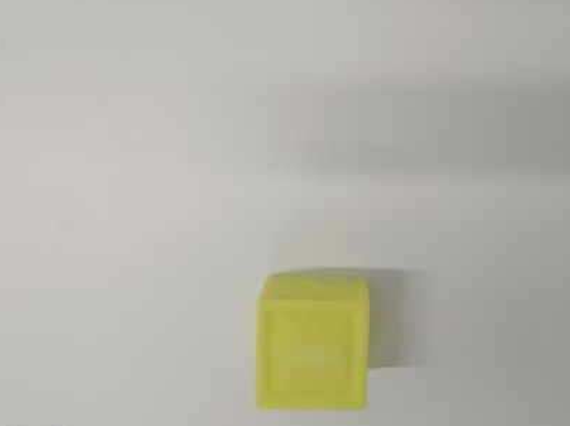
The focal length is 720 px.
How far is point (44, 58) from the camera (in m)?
0.363
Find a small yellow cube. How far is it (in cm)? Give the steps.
Location: (313, 318)
Edges: (311, 407), (314, 277)
Apparent span = √((314 − 311)² + (407 − 277)²) = 130 px
Actual span ≈ 6.7 cm
Distance from the camera = focal length × actual span / apparent span = 720 × 6.7 / 130 = 37.1 cm
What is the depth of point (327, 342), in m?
0.343
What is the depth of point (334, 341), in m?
0.343
